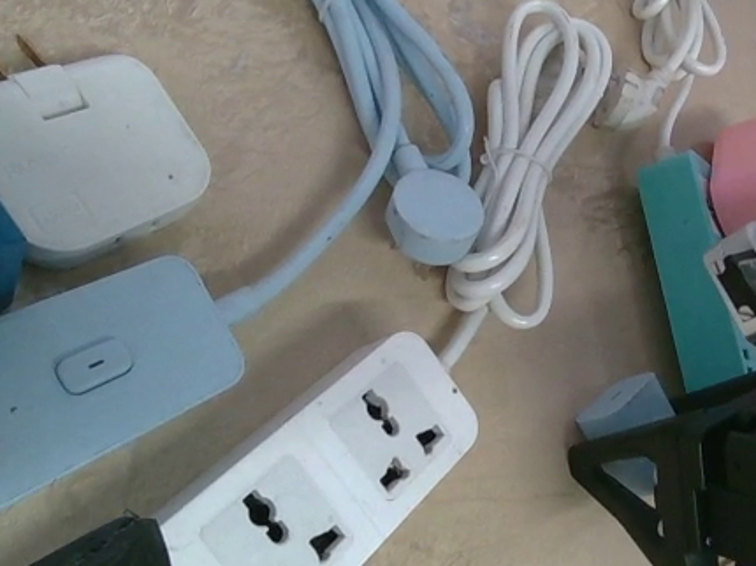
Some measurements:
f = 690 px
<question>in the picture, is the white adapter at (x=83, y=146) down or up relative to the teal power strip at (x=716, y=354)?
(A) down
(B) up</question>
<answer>B</answer>
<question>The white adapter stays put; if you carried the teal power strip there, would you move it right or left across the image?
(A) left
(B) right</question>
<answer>A</answer>
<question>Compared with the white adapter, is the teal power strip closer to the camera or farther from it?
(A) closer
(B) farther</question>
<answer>B</answer>
